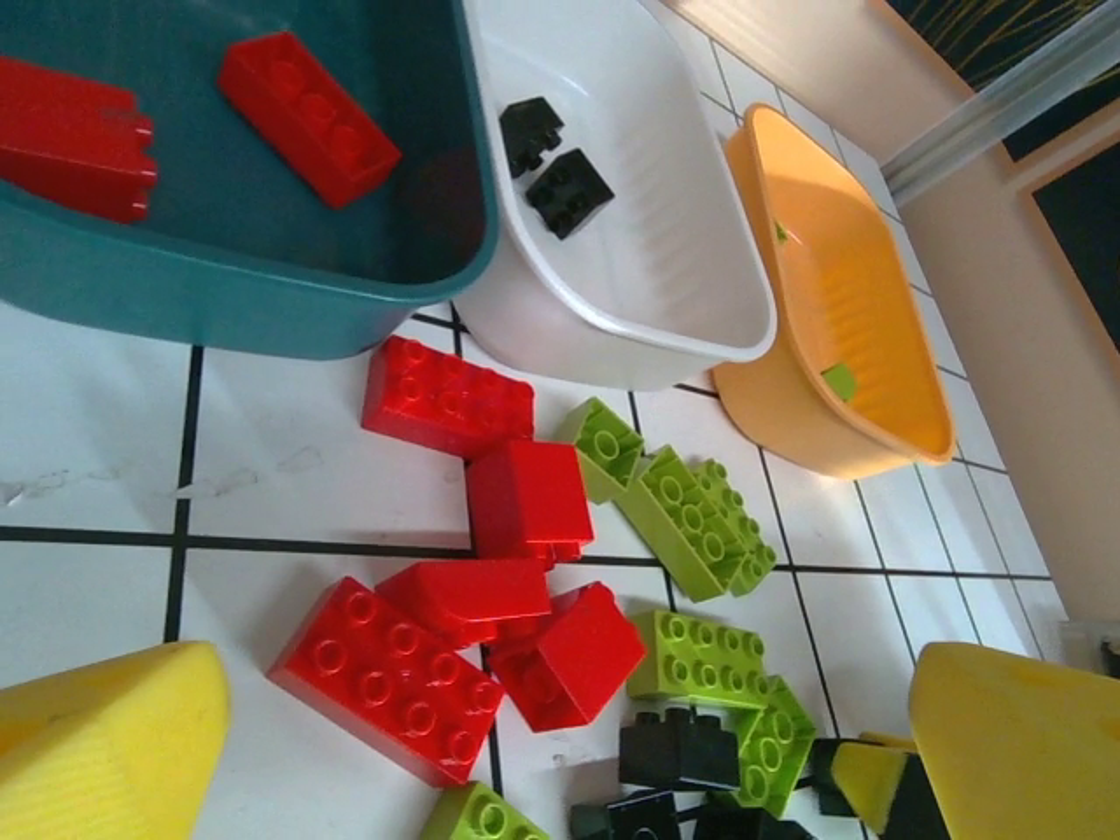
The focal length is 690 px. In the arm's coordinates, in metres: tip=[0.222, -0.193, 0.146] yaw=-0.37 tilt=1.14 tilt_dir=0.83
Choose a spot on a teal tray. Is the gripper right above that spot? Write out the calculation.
Teal tray: pixel (263, 237)
Going straight down, the gripper lands at: (248, 759)
Offset right in the image ~ -0.036 m (as if seen from straight overhead; perspective puts the point's pixel right of the landing spot)
Offset up in the image ~ 0.170 m
Image right, in the arm's axes = (cos(yaw), sin(yaw)) = (cos(-0.37), sin(-0.37)) = (0.932, -0.362)
Image up, in the arm's axes = (-sin(yaw), cos(yaw)) = (0.362, 0.932)
Move = offset right * image right + offset up * image up = -0.036 * (0.932, -0.362) + 0.170 * (0.362, 0.932) = (0.028, 0.171) m
Target = tip + move = (0.222, -0.193) + (0.028, 0.171) = (0.250, -0.022) m
Distance to move = sqrt(0.028**2 + 0.171**2) = 0.173 m
Lined up (within 0.02 m)? 0.173 >= 0.02, so no
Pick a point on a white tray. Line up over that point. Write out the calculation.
White tray: pixel (648, 263)
Going straight down, the gripper lands at: (248, 759)
Offset right in the image ~ 0.158 m
Offset up in the image ~ 0.267 m
Image right, in the arm's axes = (cos(yaw), sin(yaw)) = (cos(-0.37), sin(-0.37)) = (0.932, -0.362)
Image up, in the arm's axes = (-sin(yaw), cos(yaw)) = (0.362, 0.932)
Move = offset right * image right + offset up * image up = 0.158 * (0.932, -0.362) + 0.267 * (0.362, 0.932) = (0.244, 0.192) m
Target = tip + move = (0.222, -0.193) + (0.244, 0.192) = (0.466, -0.001) m
Distance to move = sqrt(0.244**2 + 0.192**2) = 0.310 m
Lined up before the move (within 0.02 m)? 0.310 >= 0.02, so no
